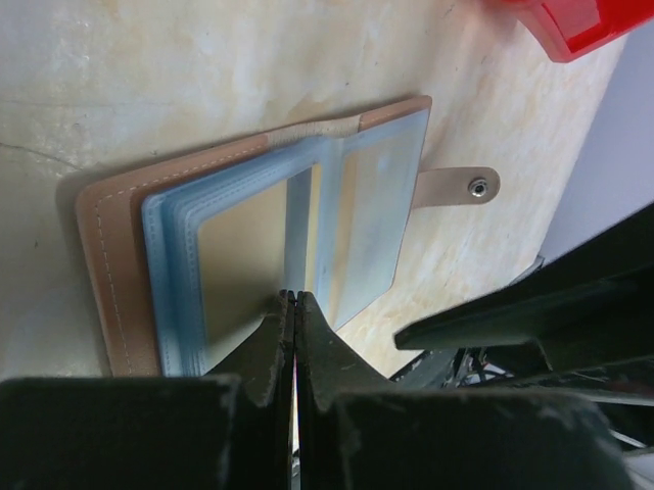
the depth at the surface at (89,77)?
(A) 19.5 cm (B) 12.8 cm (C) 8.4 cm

(C) 8.4 cm

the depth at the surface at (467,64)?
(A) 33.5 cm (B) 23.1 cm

(B) 23.1 cm

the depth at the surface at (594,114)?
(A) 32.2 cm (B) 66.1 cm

(B) 66.1 cm

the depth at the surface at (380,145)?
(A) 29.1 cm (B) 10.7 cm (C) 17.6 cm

(C) 17.6 cm

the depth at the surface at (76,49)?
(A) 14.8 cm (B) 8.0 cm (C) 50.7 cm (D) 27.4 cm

(B) 8.0 cm

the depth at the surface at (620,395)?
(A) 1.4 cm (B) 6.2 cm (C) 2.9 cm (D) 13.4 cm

(D) 13.4 cm

